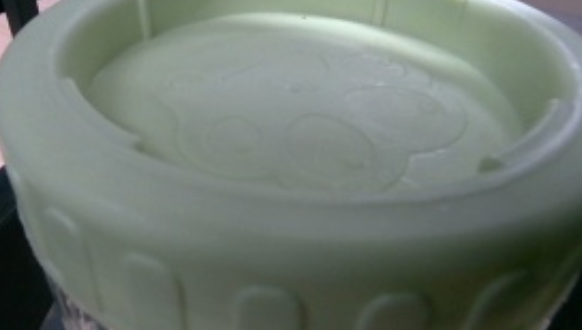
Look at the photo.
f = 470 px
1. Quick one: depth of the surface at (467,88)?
about 3.4 inches
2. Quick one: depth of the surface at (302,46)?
about 3.6 inches
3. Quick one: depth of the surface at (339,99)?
about 3.3 inches
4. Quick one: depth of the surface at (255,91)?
about 3.2 inches
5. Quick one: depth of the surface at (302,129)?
about 3.0 inches
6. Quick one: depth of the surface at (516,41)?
about 3.3 inches
